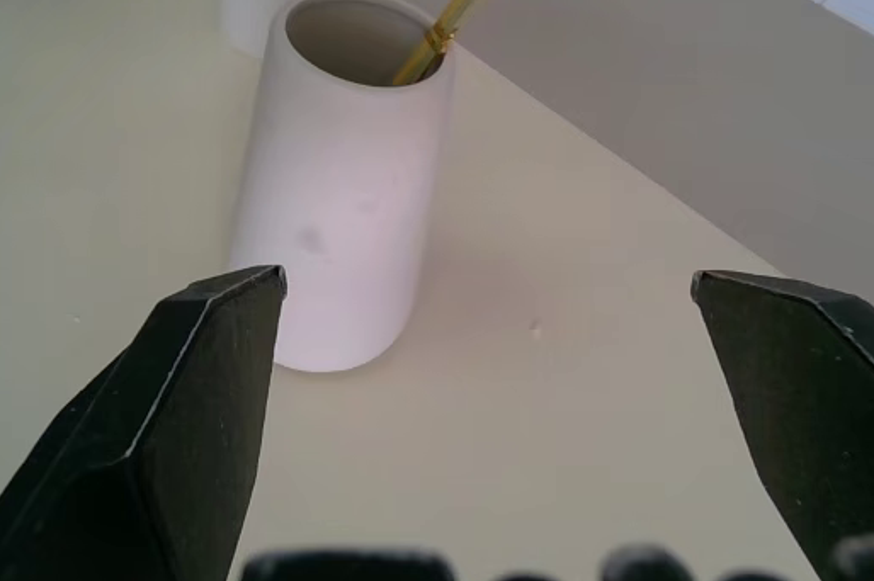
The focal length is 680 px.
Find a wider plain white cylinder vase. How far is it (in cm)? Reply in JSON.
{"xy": [342, 153], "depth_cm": 19.7}
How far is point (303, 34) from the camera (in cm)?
21.1
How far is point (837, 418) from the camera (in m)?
0.071
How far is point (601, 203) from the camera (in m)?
0.393
